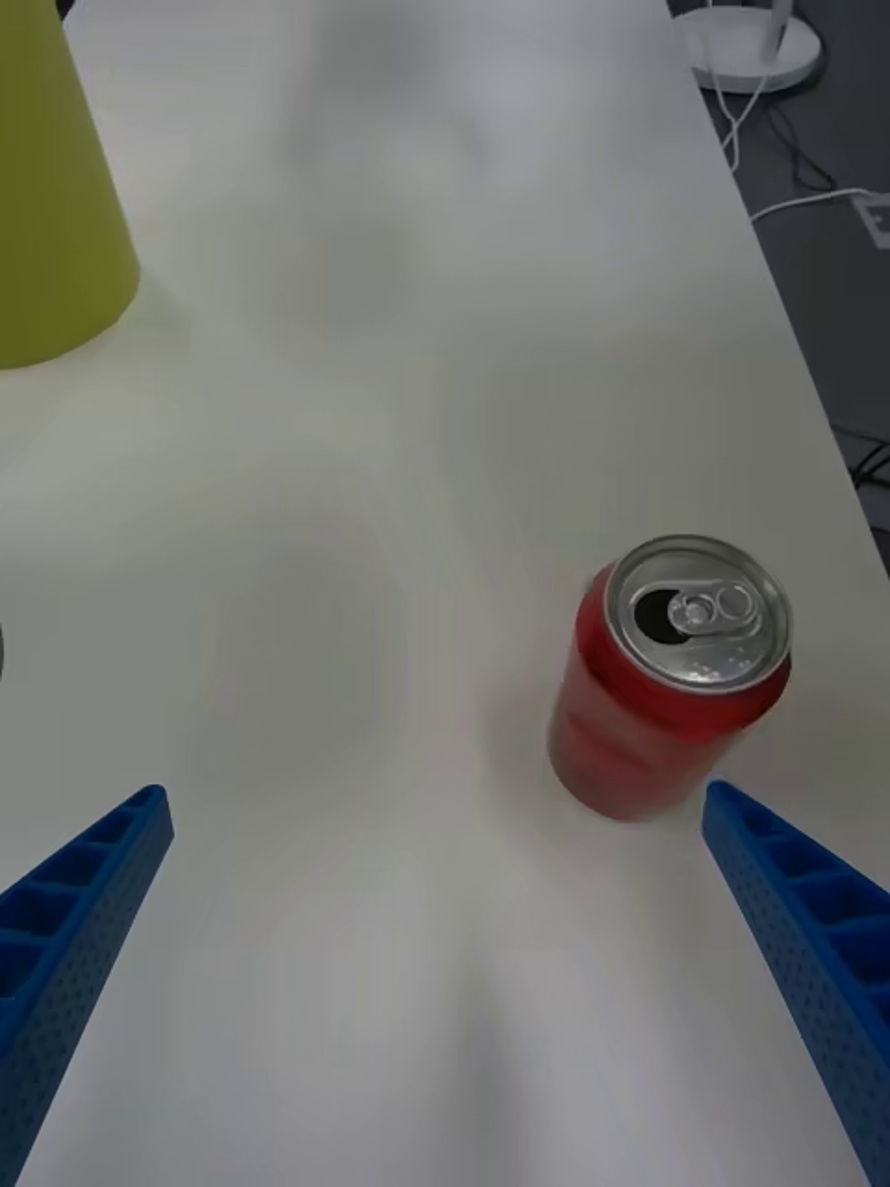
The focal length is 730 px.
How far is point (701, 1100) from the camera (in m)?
0.252
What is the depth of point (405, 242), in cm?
52.1
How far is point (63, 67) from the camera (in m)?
0.395
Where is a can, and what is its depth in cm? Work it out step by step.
Location: (662, 661)
Opposite edges: (582, 599), (731, 741)
Apparent size = √((731 - 582)² + (741 - 599)²) = 206 px
Physical size ≈ 6.1 cm
Distance from the camera = focal length × physical size / apparent size = 730 × 6.1 / 206 = 21.6 cm
